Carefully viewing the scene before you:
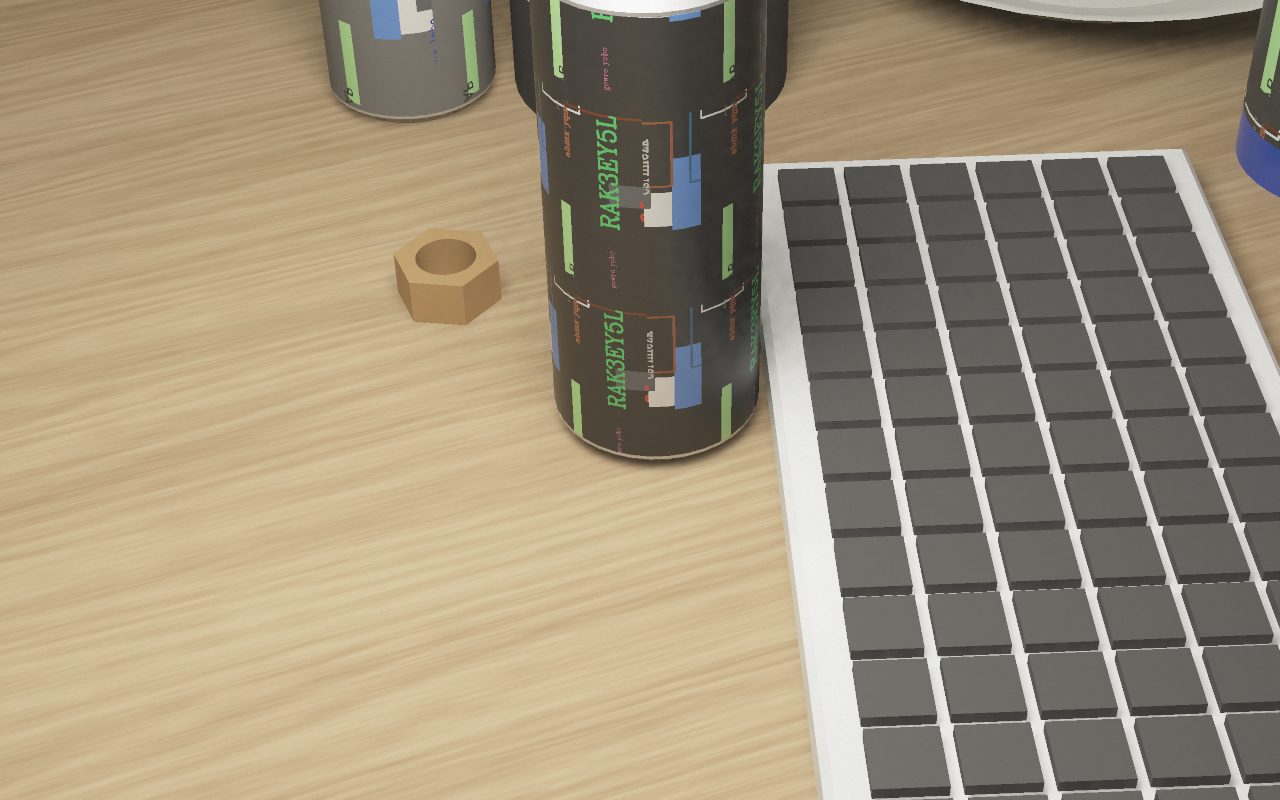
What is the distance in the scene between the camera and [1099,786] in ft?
1.36

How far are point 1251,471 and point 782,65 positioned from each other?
0.740 feet

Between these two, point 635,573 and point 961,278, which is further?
point 961,278

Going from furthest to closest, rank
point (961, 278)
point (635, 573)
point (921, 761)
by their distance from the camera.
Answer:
1. point (961, 278)
2. point (635, 573)
3. point (921, 761)

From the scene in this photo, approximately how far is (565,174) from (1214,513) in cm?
16.9

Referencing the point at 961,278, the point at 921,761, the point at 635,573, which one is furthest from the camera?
the point at 961,278

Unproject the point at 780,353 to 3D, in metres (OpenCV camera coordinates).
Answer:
(0.036, -0.012, 0.524)

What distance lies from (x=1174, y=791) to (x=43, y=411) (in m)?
0.30

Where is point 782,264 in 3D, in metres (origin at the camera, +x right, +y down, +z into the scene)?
(0.039, -0.037, 0.553)

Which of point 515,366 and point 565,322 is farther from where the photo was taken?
point 515,366

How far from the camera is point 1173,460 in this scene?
0.48 metres

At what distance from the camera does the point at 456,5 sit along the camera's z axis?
614 mm

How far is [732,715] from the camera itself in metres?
0.45

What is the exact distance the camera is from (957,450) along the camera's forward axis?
48.9cm

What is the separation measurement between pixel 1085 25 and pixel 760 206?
0.784 ft

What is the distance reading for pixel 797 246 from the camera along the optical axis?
0.56 meters

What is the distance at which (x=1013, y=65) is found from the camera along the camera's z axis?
25.85 inches

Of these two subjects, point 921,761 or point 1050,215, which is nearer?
point 921,761

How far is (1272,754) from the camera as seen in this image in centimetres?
41.6

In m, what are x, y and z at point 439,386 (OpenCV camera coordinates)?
(-0.053, -0.004, 0.539)

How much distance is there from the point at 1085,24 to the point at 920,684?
318 mm

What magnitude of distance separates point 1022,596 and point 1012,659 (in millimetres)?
19

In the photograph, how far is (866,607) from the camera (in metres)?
0.45
